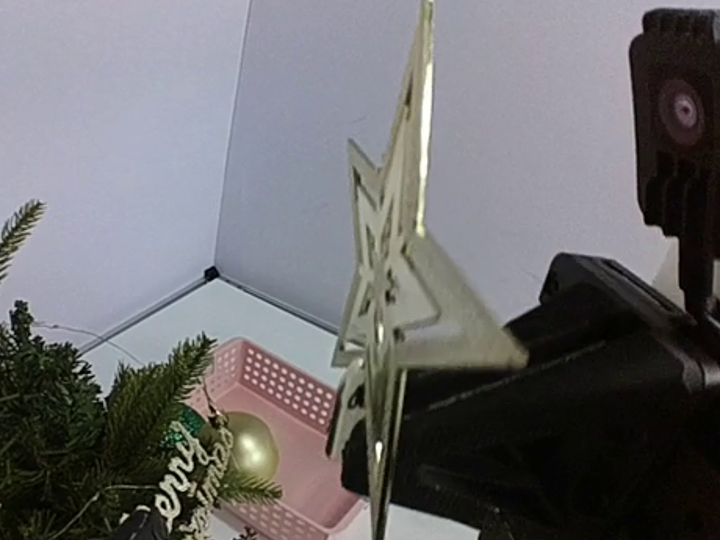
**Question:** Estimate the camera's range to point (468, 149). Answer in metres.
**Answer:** 0.801 metres.

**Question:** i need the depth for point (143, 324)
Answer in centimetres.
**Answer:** 84.6 centimetres or so.

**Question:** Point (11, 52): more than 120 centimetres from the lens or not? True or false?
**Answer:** False

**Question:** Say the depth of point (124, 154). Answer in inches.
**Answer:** Roughly 28.5 inches from the viewpoint.

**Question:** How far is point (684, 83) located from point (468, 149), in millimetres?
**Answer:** Approximately 723 millimetres.

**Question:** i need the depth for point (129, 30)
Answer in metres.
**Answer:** Point (129, 30) sits about 0.632 metres away.

